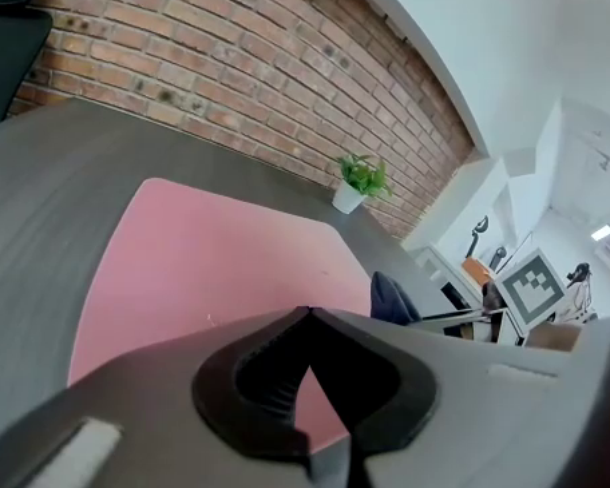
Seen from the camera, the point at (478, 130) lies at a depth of 72.2 cm.
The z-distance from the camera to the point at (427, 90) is 63.7 cm.
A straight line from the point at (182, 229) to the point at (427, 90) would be 102.8 cm long.
